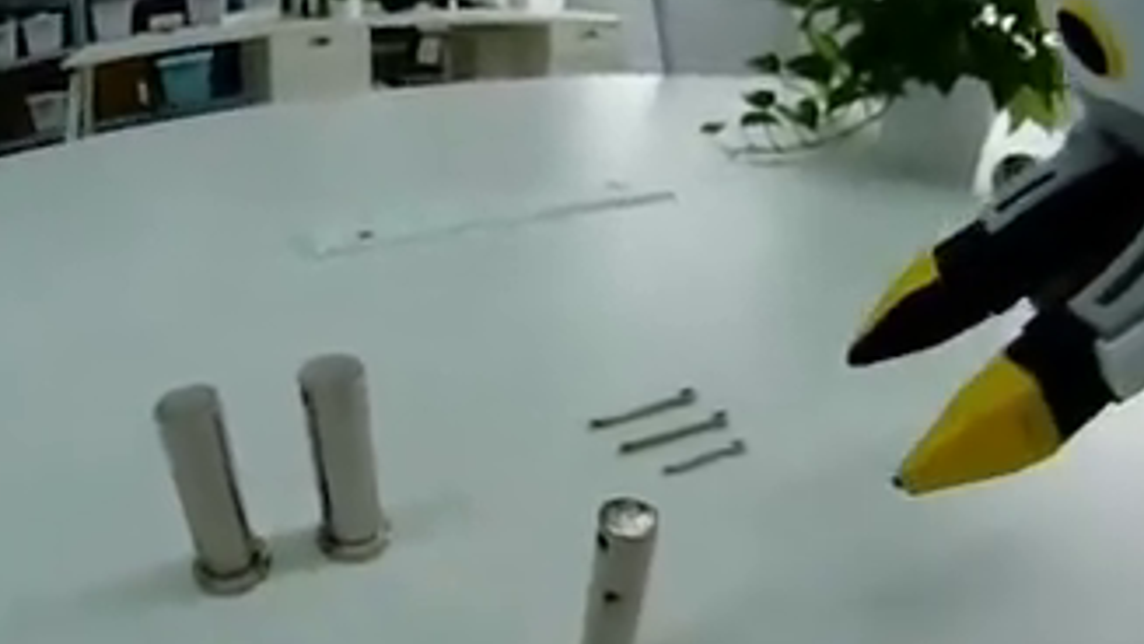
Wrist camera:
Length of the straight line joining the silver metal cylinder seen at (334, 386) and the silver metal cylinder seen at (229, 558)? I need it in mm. 66 mm
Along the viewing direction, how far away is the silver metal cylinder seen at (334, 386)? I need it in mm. 202 mm
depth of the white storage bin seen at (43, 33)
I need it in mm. 3675 mm
